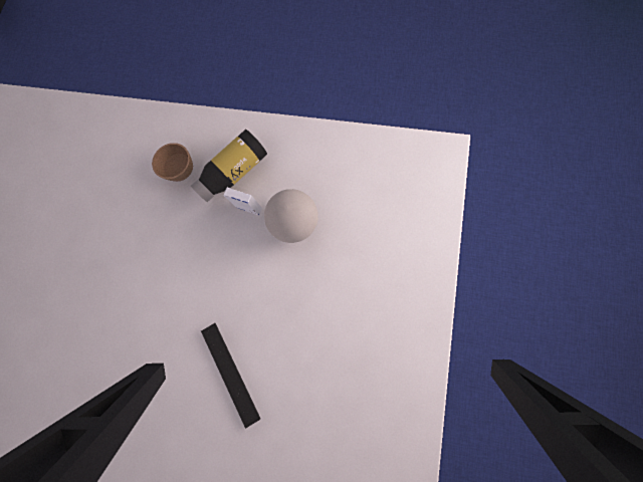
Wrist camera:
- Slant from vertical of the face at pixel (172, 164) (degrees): 89
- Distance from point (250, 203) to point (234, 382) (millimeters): 219
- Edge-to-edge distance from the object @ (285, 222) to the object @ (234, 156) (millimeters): 62
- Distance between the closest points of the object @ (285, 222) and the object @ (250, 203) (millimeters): 18
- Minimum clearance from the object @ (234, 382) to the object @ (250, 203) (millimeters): 151
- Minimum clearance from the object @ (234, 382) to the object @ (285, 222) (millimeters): 134
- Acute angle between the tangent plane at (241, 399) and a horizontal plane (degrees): 0
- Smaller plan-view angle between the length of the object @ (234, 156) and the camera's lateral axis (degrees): 44
